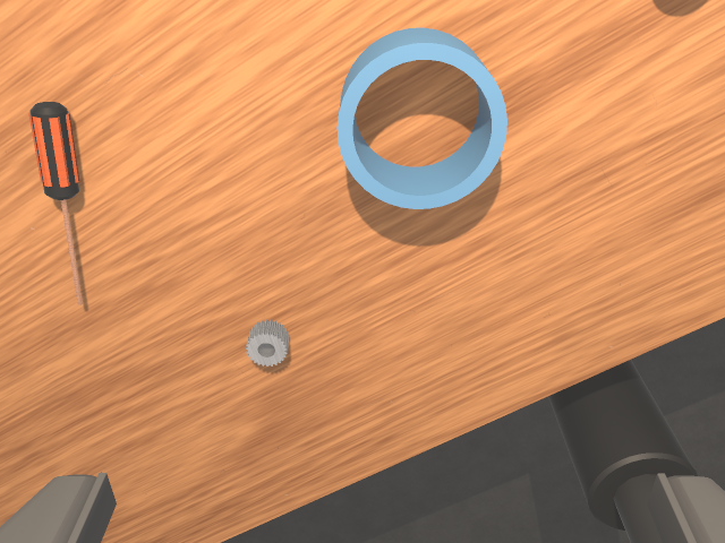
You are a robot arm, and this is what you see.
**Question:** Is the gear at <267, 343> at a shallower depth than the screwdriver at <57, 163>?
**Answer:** no

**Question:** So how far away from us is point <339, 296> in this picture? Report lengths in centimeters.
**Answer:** about 46.8 centimeters

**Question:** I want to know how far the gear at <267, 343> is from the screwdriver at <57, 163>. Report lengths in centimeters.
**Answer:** about 18.6 centimeters

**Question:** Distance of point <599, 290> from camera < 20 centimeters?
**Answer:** no

